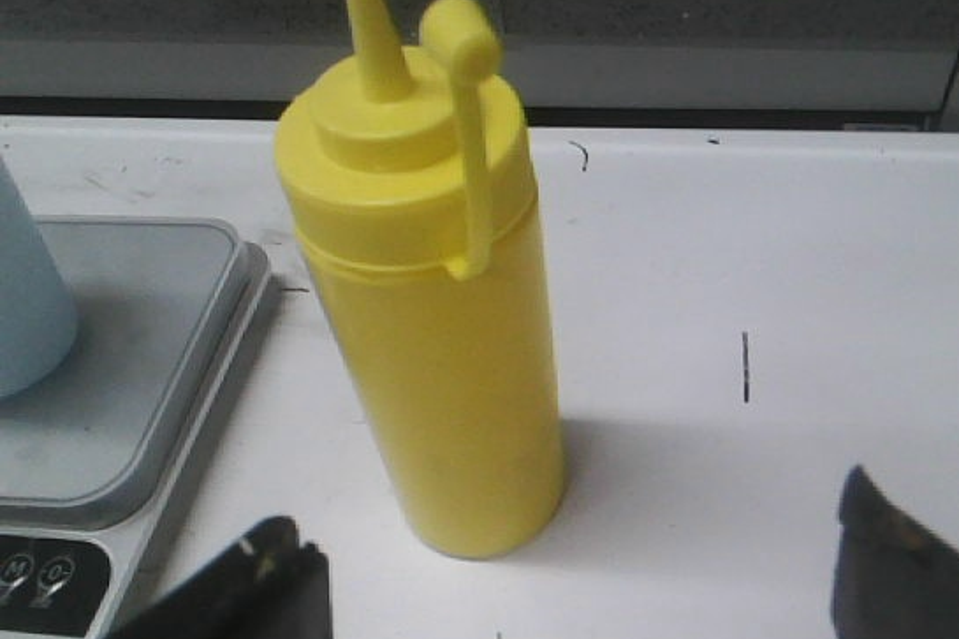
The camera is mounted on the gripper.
**Does a forward move of 21 centimeters leave the gripper's fingertips short of the bottle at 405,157?
[A] No
[B] Yes**
A

**As pictured, are the gripper fingers to the right or the left of the bottle?
[A] right
[B] left**
A

**Using the bottle as the anchor, say whether the scale at 102,442 is right or left of it in the image.
[A] left
[B] right**
A

**If the robot picked up the scale at 102,442 and set it down at the bottle, would the object move farther from the camera or closer to the camera?
[A] farther
[B] closer**
B

**In the image, which vertical direction moves the gripper toward the bottle?
[A] down
[B] up**
B

**Down or up: in the picture, where is the scale at 102,442 compared with the bottle?
[A] up
[B] down**
B

